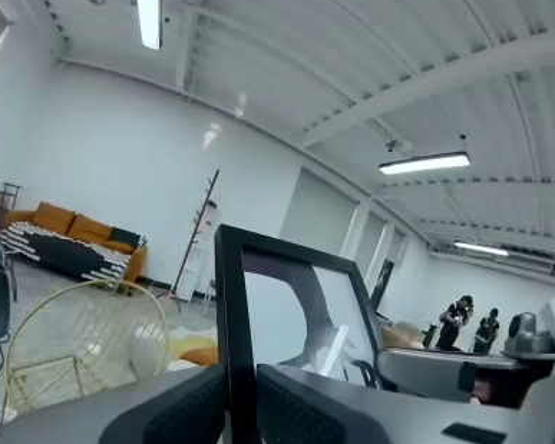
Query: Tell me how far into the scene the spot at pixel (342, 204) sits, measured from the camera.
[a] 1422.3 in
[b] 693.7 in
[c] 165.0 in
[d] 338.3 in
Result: c
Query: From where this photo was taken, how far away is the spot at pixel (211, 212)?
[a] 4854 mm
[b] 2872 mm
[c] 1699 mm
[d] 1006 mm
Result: b
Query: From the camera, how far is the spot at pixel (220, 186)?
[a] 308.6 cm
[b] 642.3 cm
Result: a
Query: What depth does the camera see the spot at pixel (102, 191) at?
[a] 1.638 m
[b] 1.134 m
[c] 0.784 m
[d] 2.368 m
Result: d
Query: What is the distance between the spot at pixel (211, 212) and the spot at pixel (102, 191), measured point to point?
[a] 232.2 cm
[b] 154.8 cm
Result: b
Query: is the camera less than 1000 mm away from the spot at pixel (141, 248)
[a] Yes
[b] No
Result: b
